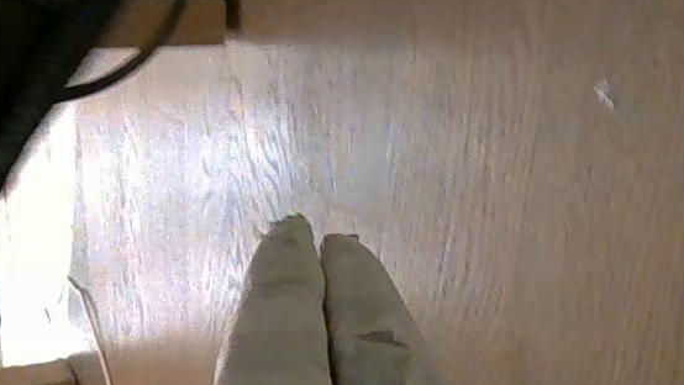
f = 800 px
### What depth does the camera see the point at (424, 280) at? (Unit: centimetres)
49.4cm.

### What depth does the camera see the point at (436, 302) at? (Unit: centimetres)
48.4cm.

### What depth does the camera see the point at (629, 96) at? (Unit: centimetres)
35.7cm.

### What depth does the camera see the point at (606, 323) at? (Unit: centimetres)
37.6cm.

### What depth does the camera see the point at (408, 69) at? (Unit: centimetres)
48.7cm.

